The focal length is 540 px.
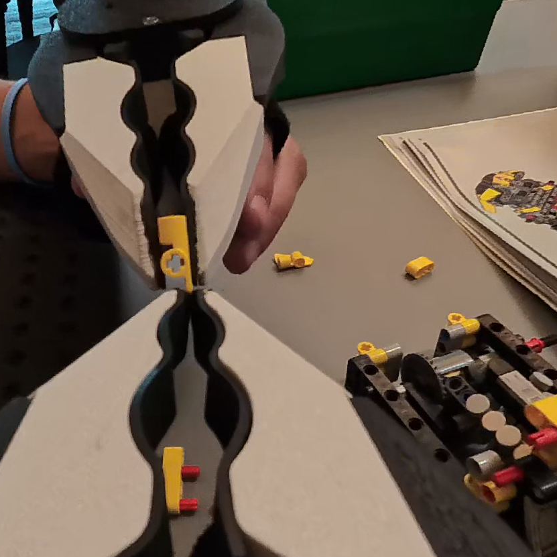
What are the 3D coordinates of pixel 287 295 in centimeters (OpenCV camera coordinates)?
(0.2, 1.3, 32.1)

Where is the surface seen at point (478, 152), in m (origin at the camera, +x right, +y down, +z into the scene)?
(0.143, -0.089, 0.455)

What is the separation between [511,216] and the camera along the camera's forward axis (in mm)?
376

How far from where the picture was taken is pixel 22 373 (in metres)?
0.23

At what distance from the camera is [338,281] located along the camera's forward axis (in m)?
0.33

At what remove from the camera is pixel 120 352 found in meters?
0.10

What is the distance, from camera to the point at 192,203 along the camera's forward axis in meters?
0.15

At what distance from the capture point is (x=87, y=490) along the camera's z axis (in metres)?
0.07

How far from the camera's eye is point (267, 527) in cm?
6.9

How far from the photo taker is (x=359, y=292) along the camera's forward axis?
1.066 ft

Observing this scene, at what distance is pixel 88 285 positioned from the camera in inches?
11.70

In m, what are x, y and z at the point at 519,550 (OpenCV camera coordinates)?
(0.030, 0.036, 0.071)
